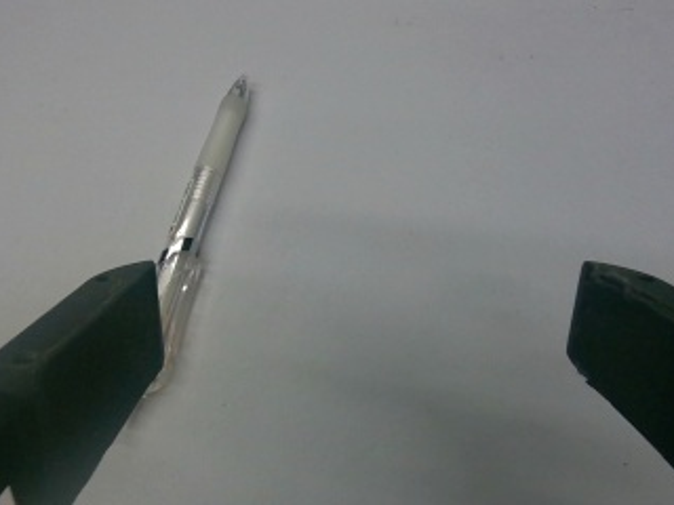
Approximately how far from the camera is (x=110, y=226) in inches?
7.15

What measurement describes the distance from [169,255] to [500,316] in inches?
4.53

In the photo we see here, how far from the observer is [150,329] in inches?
3.39

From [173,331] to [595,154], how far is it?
166 mm

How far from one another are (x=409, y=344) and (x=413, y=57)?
0.433 feet

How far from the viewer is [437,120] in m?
0.188

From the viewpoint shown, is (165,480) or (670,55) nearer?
(165,480)

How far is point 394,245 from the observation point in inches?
6.47

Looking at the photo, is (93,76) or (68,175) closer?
(68,175)

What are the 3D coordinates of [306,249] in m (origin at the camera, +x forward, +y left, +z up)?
(0.167, 0.011, 0.001)

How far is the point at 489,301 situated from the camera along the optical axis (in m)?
0.151

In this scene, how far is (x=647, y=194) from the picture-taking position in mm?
163

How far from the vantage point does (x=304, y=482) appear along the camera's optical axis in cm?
13.2

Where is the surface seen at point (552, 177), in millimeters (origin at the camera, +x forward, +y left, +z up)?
(170, -79, 27)

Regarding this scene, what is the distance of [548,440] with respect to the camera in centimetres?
13.0

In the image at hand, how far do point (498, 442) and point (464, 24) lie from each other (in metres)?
0.181

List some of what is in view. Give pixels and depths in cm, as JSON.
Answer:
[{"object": "pen", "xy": [207, 167], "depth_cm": 18.0}]

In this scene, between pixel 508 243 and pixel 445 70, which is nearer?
pixel 508 243
